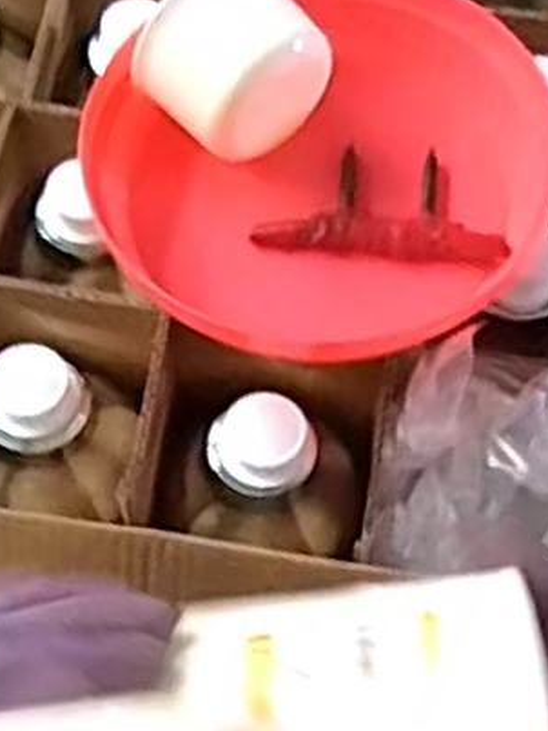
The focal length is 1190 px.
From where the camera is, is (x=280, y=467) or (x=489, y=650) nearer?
(x=489, y=650)

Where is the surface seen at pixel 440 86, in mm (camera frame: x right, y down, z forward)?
(86, -143, 626)

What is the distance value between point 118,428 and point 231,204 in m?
0.130

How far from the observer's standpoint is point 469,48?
24.48 inches

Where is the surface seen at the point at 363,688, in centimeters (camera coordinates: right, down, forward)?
(2.4, 8.5, 30.8)

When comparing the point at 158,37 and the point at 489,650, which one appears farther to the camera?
the point at 158,37

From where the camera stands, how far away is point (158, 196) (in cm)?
62.3

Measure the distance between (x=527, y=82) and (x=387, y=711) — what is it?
1.319 ft

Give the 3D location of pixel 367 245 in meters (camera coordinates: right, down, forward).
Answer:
(0.046, -0.059, 0.594)

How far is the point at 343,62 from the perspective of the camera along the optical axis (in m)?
0.634

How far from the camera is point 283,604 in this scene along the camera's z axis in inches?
13.74

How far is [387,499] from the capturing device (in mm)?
564

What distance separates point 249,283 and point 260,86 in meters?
0.094

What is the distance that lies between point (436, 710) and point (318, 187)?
37.9 cm

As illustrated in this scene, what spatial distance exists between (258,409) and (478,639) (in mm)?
255

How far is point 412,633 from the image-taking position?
32.3 cm

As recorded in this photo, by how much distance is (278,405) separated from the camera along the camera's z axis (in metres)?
0.559

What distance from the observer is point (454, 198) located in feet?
2.032

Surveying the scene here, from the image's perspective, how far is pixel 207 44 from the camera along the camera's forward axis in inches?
22.36

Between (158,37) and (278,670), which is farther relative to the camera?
(158,37)

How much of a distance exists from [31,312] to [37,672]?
0.343 m
